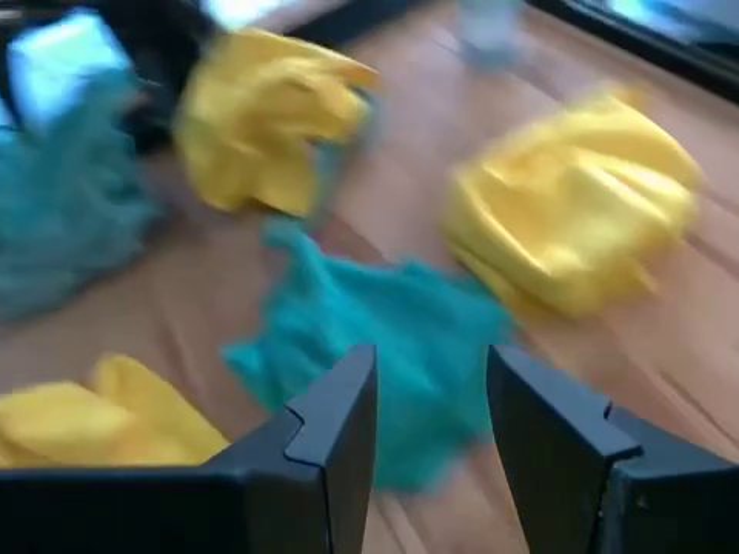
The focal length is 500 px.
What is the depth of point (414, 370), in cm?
29.3
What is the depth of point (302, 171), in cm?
43.6
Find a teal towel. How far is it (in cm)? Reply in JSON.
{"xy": [410, 310], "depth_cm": 32.5}
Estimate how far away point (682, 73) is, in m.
0.45
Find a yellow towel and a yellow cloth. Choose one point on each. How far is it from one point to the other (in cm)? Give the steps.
Yellow towel: pixel (575, 199), depth ≈ 34.4 cm
Yellow cloth: pixel (270, 102), depth ≈ 43.1 cm
Offset in the image plane ≈ 25.1 cm
Depth offset = 43.1 - 34.4 = 8.7 cm
Total distance = sqrt(offset in the image plane^2 + depth offset^2) = sqrt(25.1^2 + 8.7^2) = 26.6 cm
